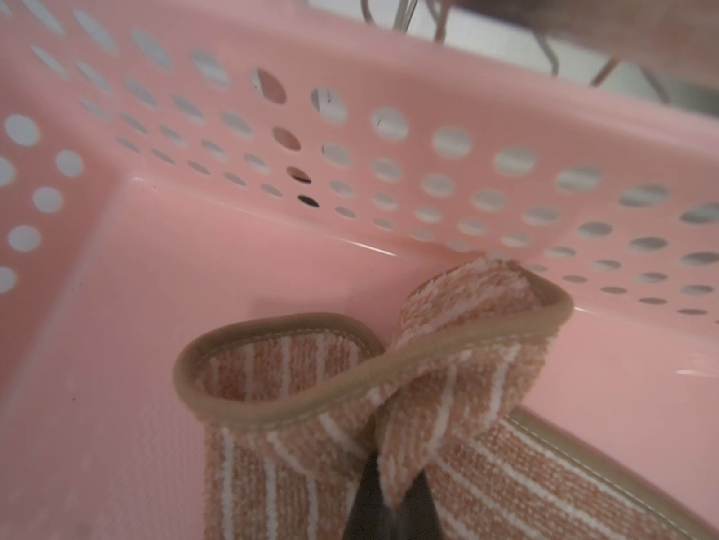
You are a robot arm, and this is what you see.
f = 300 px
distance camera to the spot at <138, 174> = 4.9 inches
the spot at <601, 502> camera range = 4.1 inches
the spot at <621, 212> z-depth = 2.8 inches
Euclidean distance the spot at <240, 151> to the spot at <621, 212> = 4.0 inches
